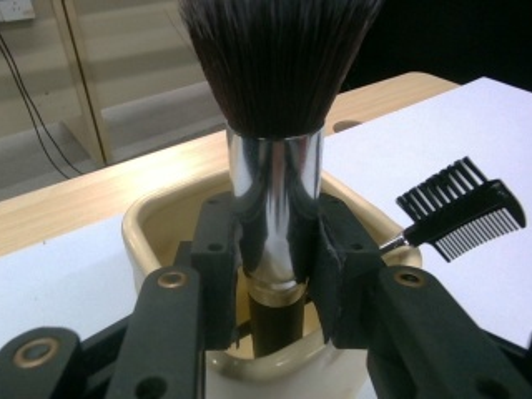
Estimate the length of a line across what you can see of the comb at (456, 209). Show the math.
True size ≈ 3.4 cm
Edges: (391, 239), (506, 187)
Apparent size = √((506 − 391)² + (239 − 187)²) = 126 px
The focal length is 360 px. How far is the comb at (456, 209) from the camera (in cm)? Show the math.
Distance from the camera = focal length × true size / apparent size = 360 × 3.4 / 126 = 9.7 cm
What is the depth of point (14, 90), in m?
1.126
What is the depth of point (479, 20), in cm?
93.5
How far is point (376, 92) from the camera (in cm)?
51.8
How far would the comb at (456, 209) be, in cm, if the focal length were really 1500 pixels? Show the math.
Distance from the camera = focal length × true size / apparent size = 1500 × 3.4 / 126 = 40.5 cm
